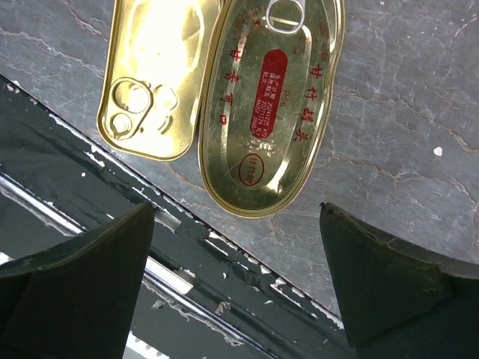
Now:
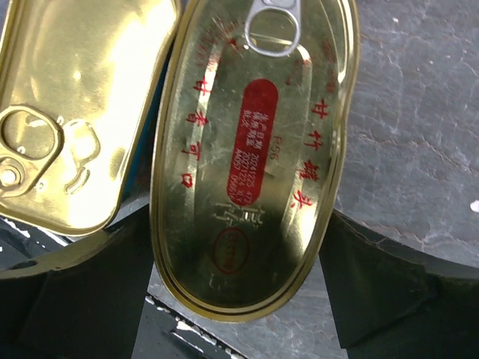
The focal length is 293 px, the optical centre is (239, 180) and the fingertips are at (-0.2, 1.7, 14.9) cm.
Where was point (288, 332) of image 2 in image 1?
[291, 243]
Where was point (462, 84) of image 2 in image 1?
[432, 54]
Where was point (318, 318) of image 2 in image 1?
[313, 233]
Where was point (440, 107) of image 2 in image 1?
[414, 72]
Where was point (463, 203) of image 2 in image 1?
[428, 149]
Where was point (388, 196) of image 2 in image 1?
[370, 141]
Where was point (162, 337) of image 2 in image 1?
[197, 243]
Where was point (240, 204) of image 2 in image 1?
[258, 137]
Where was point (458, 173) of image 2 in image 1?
[425, 125]
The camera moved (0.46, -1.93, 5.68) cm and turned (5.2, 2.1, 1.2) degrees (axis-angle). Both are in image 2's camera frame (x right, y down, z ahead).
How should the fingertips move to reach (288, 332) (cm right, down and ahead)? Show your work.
Same point in image 1: (291, 243)
Lens distortion: small
With the camera's turn undone = (291, 243) rotated by (-5.2, -2.1, -1.2) degrees = (283, 270)
Parallax in y = 270 - 332 = -62 px
Pixels from centre = 270 - 180 = 90 px
Depth = (focal length · move down - pixels from centre · move ahead) / parallax = (293 · (-1.93) - 90 · 5.68) / (-62) = (-565.49 - 511.2) / (-62) = -1076.69 / (-62) = 17.4 cm
Right of the camera = (x - centre x) · depth / focal length = (288 - 239) · 17.4 / 293 = 2.9 cm
Down from the camera = (y - centre y) · depth / focal length = (332 - 180) · 17.4 / 293 = 9.0 cm
From the fingertips = (right, down, depth) - fingertips = (2.9, 9.0, 17.4) - (-0.2, 1.7, 14.9) = (3.1, 7.3, 2.5) cm
Is that point where the fingertips would close? no
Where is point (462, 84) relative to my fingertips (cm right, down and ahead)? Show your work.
Same point in image 1: (432, 54)
Lens distortion: small
With the camera's turn undone = (432, 54) rotated by (-5.2, -2.1, -1.2) degrees = (409, 83)
Parallax in x = 409 - 462 = -53 px
Pixels from centre = 409 - 239 = 170 px
Depth = (focal length · move right - pixels from centre · move ahead) / parallax = (293 · 0.46 - 170 · 5.68) / (-53) = (134.78 - 965.6) / (-53) = -830.82 / (-53) = 15.7 cm
Right of the camera ≈ 12.1 cm
Down from the camera ≈ -5.2 cm
From the fingertips = (right, down, depth) - fingertips = (12.1, -5.2, 15.7) - (-0.2, 1.7, 14.9) = (12.3, -6.9, 0.8) cm
Is that point where the fingertips would close? no
